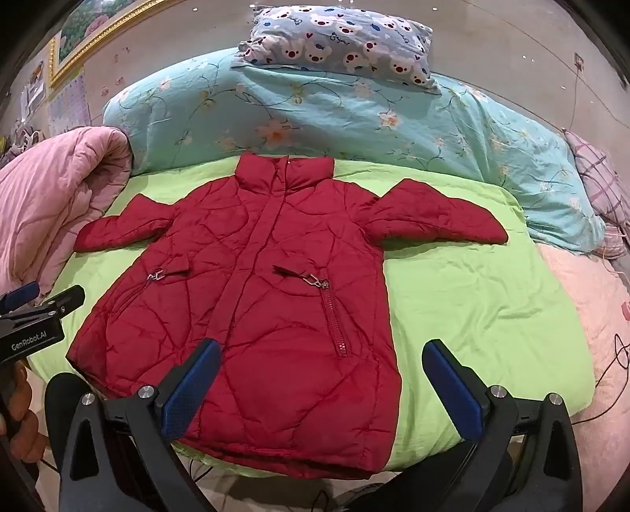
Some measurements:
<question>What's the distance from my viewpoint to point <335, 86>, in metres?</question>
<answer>0.525 m</answer>
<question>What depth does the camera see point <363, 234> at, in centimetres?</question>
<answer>43.8 cm</answer>
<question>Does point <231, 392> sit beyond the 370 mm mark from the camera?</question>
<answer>No</answer>
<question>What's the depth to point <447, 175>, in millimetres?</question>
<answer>648 mm</answer>
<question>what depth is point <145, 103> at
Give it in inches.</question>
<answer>19.1 in</answer>
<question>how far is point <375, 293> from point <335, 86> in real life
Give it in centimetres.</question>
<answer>56.8 cm</answer>
